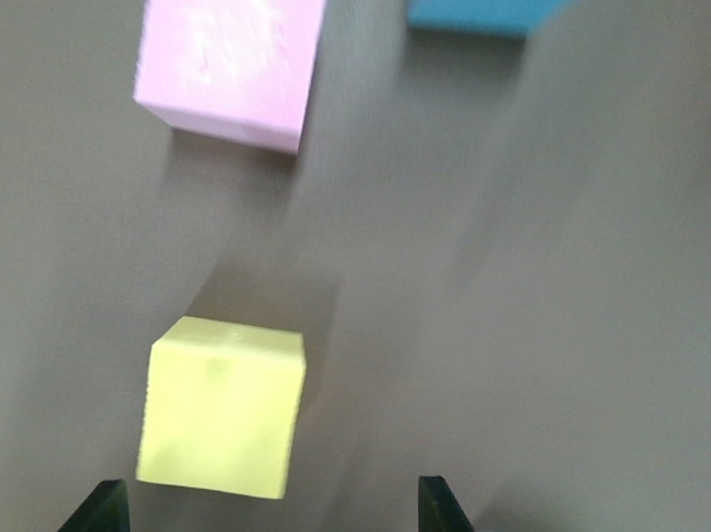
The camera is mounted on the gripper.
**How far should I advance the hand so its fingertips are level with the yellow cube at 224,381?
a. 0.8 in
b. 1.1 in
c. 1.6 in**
c. 1.6 in

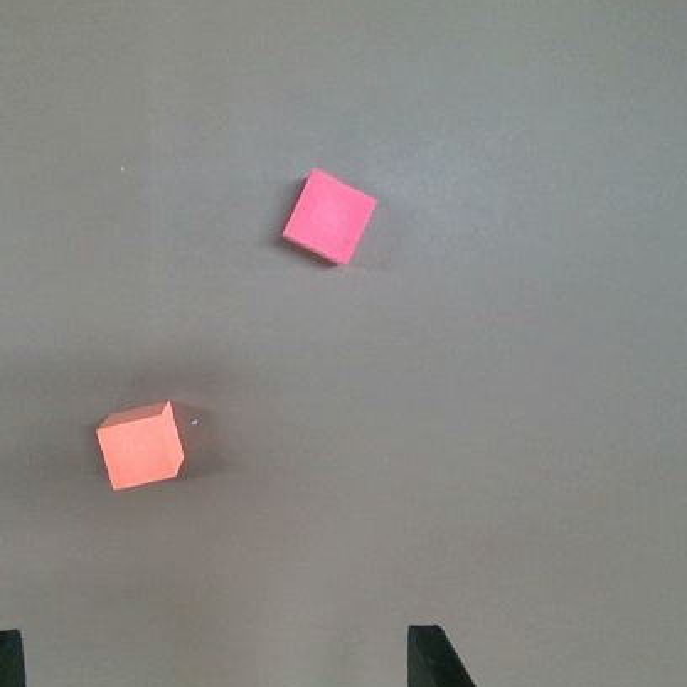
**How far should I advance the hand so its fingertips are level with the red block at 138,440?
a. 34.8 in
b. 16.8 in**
b. 16.8 in

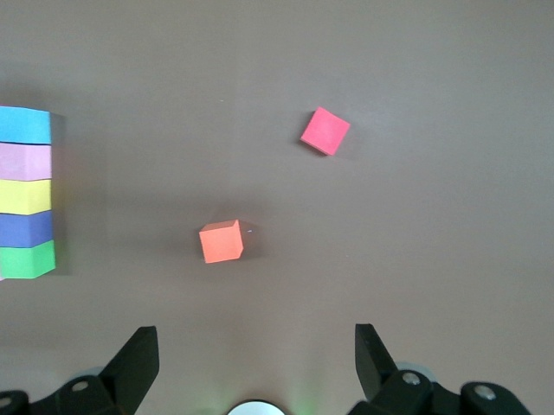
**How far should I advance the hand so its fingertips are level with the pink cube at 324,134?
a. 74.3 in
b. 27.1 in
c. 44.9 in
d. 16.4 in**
d. 16.4 in

